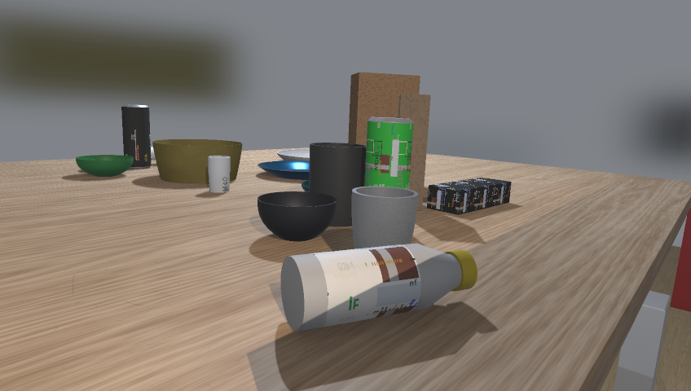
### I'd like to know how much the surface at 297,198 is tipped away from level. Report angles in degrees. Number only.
85

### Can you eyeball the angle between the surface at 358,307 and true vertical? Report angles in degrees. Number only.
14

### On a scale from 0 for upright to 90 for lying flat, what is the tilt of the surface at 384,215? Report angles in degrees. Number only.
3

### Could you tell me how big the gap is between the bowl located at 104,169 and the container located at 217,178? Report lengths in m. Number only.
0.204

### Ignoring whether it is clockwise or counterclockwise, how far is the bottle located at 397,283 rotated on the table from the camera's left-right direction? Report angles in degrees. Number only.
25

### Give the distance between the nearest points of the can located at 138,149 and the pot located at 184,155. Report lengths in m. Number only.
0.086

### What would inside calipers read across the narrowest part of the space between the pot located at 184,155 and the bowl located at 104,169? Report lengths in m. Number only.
0.046

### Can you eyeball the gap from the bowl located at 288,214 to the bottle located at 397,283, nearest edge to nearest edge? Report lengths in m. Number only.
0.135

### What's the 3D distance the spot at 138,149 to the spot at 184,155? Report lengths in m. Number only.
0.220

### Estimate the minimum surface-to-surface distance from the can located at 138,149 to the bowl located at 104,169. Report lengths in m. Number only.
0.046

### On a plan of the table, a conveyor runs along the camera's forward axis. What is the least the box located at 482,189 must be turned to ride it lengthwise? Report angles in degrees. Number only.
45

